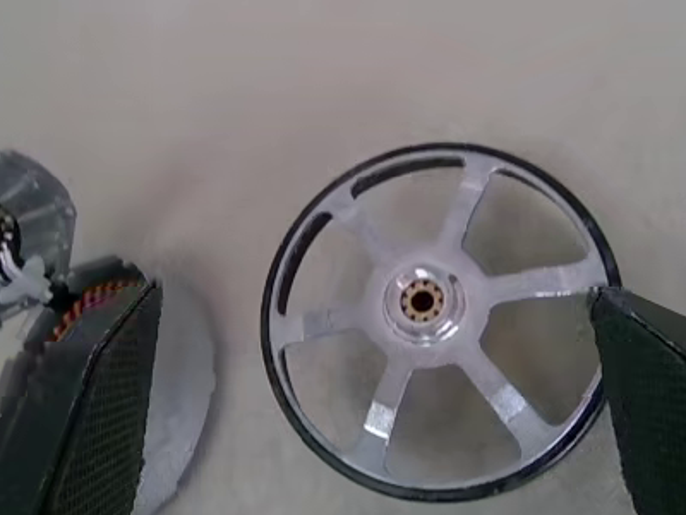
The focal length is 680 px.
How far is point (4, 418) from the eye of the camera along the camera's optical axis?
70 mm

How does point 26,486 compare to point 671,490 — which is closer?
point 26,486

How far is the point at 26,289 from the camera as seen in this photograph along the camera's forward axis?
0.243 metres

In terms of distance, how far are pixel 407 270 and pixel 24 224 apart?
5.74 inches

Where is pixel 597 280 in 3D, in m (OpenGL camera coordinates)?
(0.054, -0.005, -0.148)

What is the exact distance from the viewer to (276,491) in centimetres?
19.5

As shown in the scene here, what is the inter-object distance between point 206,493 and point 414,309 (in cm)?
10.1

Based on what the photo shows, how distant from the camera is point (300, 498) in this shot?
19.0cm

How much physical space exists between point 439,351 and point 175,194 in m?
0.159

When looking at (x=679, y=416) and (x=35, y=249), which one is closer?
(x=679, y=416)

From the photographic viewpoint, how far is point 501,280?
0.149m

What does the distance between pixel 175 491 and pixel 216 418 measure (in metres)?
0.026

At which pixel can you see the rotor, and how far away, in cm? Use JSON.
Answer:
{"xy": [439, 316], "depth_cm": 14.9}

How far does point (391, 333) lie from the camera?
0.153 m

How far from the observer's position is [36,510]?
0.200ft

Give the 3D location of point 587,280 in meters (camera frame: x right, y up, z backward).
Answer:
(0.052, -0.005, -0.148)

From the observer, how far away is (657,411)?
0.088 meters

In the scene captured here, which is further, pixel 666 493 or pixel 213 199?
pixel 213 199
